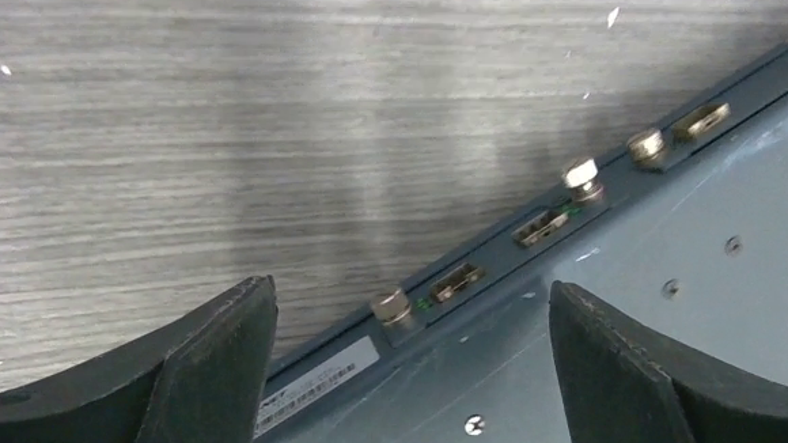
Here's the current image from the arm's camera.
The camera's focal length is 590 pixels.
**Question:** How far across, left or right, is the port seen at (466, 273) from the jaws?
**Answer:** With respect to the gripper tips, the lateral displacement of the port seen at (466, 273) is 1.6 cm right.

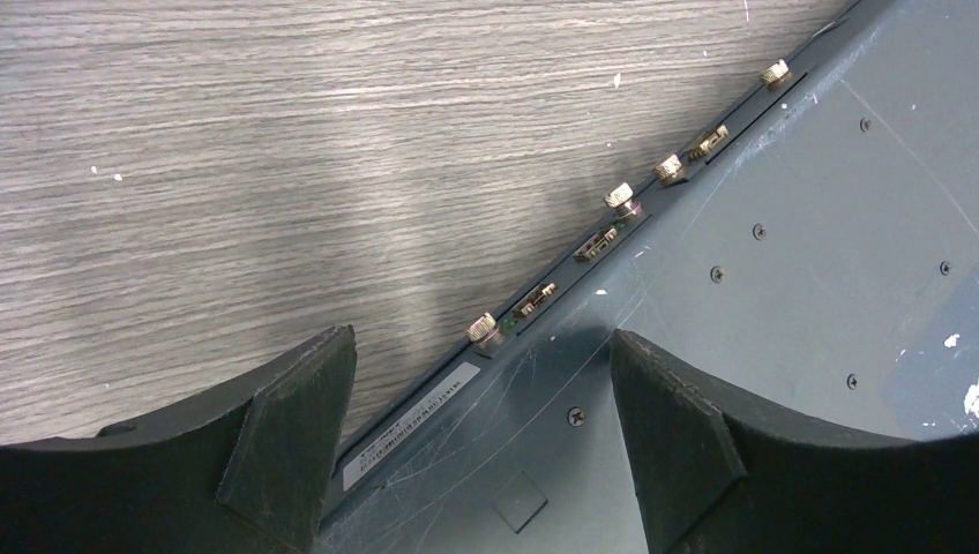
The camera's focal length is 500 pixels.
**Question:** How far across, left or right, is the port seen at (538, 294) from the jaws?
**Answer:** With respect to the gripper tips, the lateral displacement of the port seen at (538, 294) is 1.8 cm right.

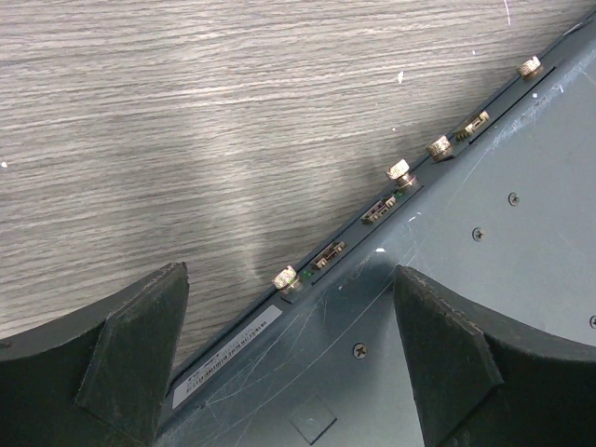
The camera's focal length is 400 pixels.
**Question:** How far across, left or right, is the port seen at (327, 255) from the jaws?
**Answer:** With respect to the gripper tips, the lateral displacement of the port seen at (327, 255) is 1.5 cm right.

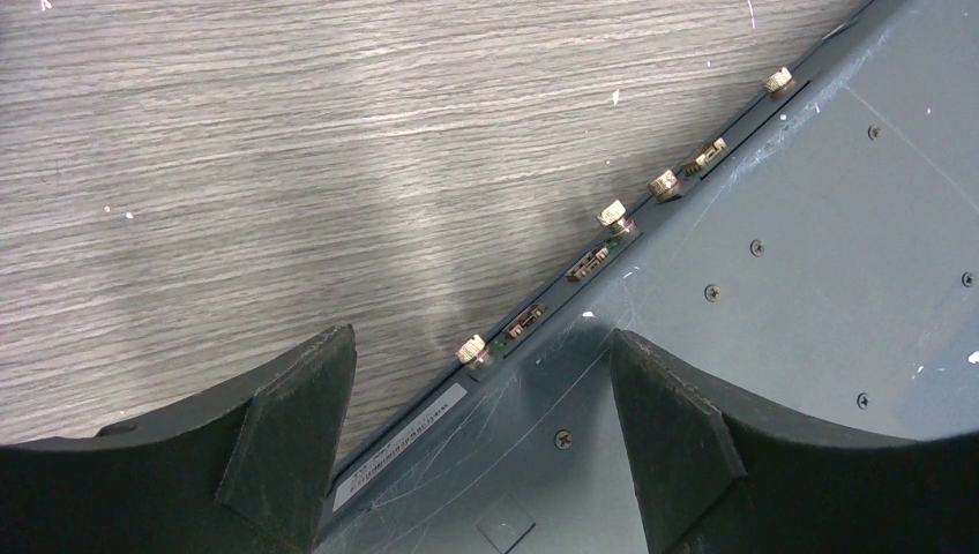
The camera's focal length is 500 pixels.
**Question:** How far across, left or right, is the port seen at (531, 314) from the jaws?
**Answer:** With respect to the gripper tips, the lateral displacement of the port seen at (531, 314) is 1.6 cm right.

